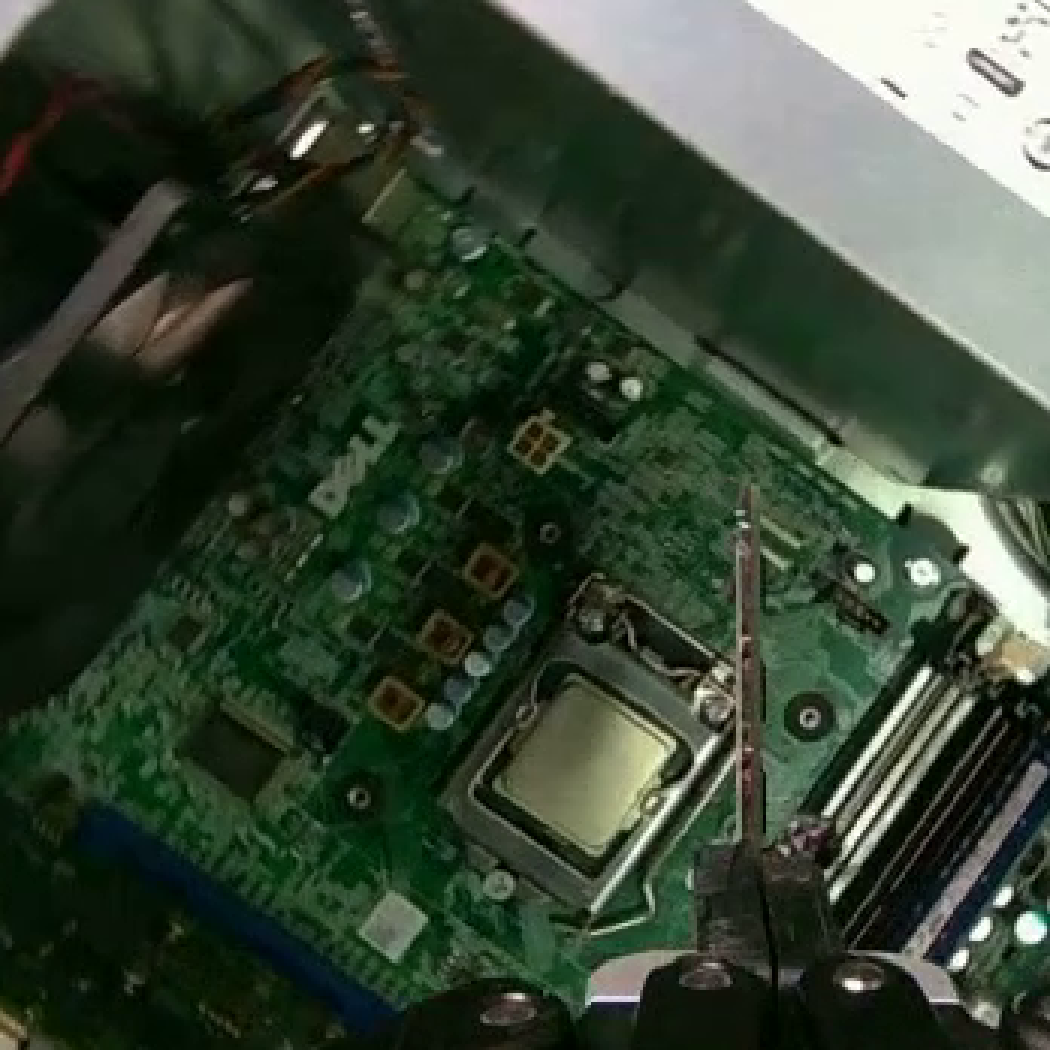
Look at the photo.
Q1. How wide should I open the fingers to get around the CPU socket?
A1. 47 mm

Q2. Say the depth of the metal power supply box.
A2. 144 mm

Q3. Find the distance between the green motherboard at column 209, row 846 and the camera.
A3. 274 mm

